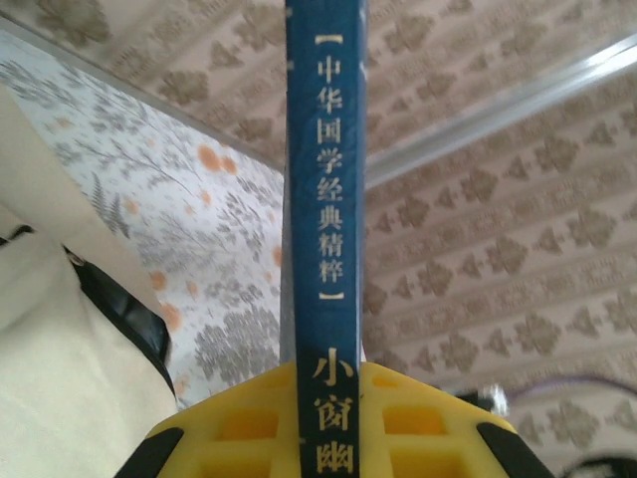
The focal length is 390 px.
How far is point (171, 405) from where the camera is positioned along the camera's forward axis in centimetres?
29.3

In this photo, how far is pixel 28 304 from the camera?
23.1 centimetres

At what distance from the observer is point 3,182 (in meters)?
0.295

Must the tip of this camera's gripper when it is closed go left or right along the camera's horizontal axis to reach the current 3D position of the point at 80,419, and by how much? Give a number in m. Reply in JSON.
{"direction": "left", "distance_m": 0.150}

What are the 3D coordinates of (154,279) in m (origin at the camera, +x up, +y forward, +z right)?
(-0.040, 0.391, -0.169)

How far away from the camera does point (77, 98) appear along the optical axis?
38.6 centimetres

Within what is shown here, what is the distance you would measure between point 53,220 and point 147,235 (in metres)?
0.112

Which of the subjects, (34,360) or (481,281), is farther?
(481,281)

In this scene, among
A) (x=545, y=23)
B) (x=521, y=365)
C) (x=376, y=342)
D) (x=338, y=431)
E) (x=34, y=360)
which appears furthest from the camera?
(x=376, y=342)

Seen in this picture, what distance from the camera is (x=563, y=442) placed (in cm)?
59.2

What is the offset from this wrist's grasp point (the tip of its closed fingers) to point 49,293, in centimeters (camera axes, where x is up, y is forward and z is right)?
(-0.1, 15.6, -17.9)

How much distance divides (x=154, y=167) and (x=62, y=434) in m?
0.299

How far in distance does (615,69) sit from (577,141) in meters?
0.127

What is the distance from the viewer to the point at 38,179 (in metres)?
0.314

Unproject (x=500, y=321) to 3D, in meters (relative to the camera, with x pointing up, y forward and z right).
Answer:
(-0.141, 0.667, 0.308)

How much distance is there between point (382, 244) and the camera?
808mm

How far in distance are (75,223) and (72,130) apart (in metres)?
0.117

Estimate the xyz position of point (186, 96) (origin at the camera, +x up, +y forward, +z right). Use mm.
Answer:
(194, 523, -183)

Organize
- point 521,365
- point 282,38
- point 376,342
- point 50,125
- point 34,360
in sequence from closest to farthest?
point 34,360 → point 50,125 → point 282,38 → point 521,365 → point 376,342

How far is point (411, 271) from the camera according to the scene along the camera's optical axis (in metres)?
0.766

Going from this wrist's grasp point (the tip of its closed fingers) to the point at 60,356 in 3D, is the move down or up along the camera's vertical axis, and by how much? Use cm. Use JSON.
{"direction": "down", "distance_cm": 3.8}

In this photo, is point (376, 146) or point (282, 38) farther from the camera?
point (376, 146)

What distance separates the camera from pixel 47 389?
227 millimetres

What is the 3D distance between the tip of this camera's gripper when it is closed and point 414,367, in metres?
0.690

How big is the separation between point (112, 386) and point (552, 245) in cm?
66.0

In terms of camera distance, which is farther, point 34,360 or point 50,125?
point 50,125

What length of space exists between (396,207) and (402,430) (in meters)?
0.758
